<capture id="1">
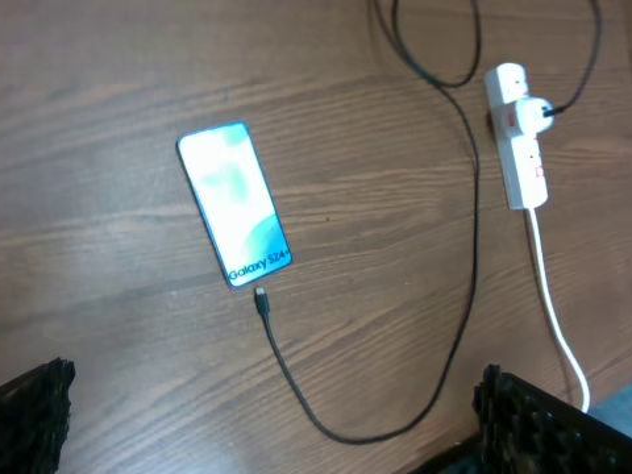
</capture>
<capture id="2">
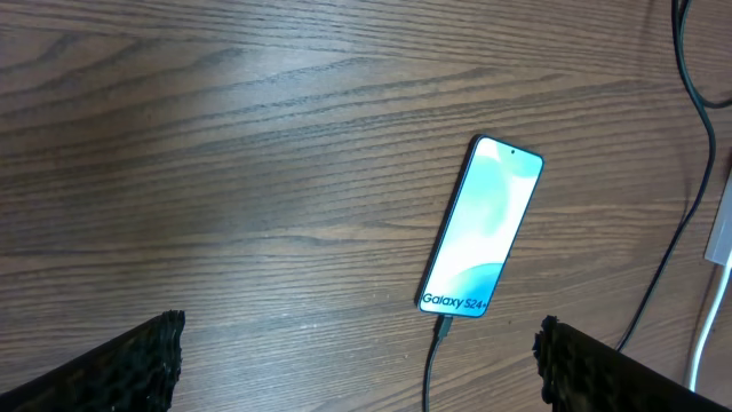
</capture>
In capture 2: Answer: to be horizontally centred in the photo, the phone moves left.
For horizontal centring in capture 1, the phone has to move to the right.
